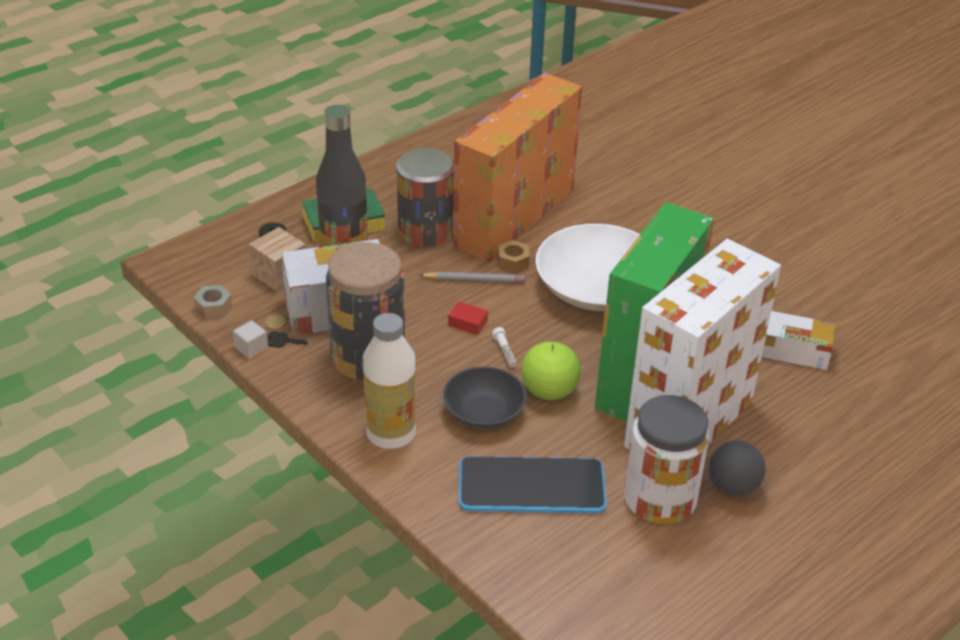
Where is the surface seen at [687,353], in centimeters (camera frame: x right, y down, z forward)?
(20.6, 3.3, 134.8)

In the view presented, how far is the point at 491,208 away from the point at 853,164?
0.58 meters

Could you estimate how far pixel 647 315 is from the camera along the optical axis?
4.461 feet

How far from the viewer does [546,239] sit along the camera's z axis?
170.6 cm

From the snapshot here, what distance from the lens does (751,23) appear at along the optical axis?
223.1 cm

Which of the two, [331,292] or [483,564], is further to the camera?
[331,292]

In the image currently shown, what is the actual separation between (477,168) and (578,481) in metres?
0.43

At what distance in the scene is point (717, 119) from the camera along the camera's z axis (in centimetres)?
200.4

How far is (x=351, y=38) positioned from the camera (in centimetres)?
353.5

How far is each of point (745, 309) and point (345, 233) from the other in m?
0.51

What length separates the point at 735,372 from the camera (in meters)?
1.46

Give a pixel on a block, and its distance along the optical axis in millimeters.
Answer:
[468,318], 1622 millimeters

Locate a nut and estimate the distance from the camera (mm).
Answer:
(513, 257), 1708 mm

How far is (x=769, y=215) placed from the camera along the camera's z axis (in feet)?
5.98

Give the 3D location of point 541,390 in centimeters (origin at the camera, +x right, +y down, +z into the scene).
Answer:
(6.9, 7.9, 151.1)

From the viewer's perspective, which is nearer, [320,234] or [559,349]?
[559,349]

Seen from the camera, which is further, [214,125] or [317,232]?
[214,125]

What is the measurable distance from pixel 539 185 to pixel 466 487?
1.622 feet

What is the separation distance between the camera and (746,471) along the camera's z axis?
4.589ft
